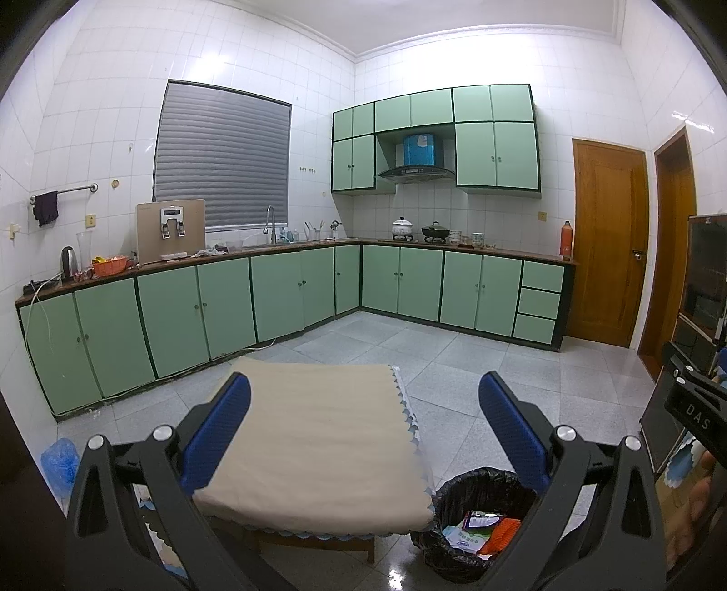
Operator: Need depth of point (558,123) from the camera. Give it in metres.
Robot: 1.917
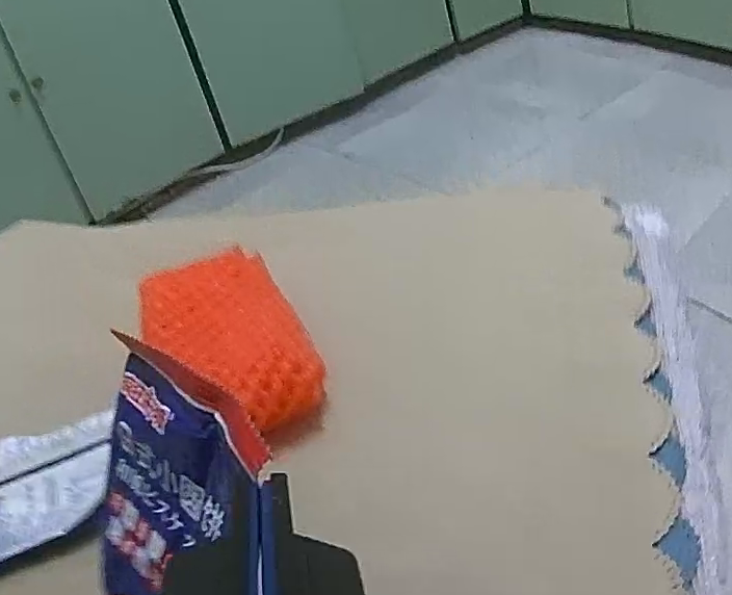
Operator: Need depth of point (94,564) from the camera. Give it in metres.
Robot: 0.234
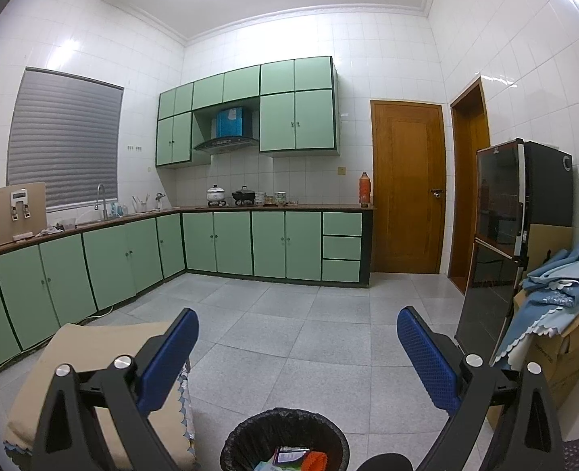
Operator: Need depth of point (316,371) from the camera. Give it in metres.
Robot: 1.218
